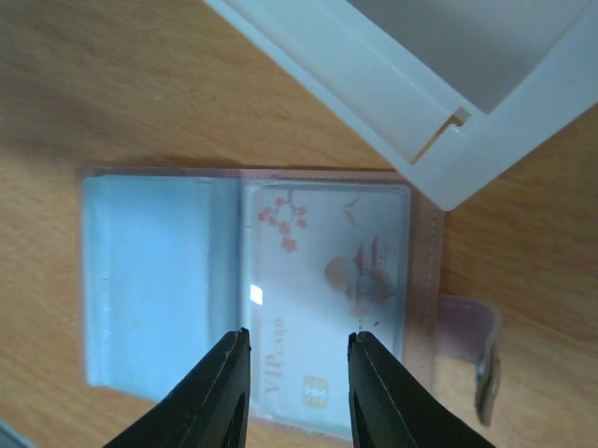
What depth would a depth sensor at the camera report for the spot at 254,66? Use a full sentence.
Along the camera's viewing axis, the spot at 254,66 is 14.0 cm out.
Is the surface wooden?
Yes, it looks like wood
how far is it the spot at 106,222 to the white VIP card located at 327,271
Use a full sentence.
Going straight from the spot at 106,222 to the white VIP card located at 327,271 covers 9.6 cm.
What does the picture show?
Black gripper fingers reach over an open card holder with a light blue panel and a white VIP card, lying on a wood surface beside part of a white object.
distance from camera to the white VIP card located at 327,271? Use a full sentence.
In camera coordinates, the white VIP card located at 327,271 has a depth of 13.1 cm.
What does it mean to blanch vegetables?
Boil them briefly, then chill in ice water
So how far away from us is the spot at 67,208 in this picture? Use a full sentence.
The range from the camera to the spot at 67,208 is 17.7 cm.
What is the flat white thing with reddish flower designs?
A VIP card
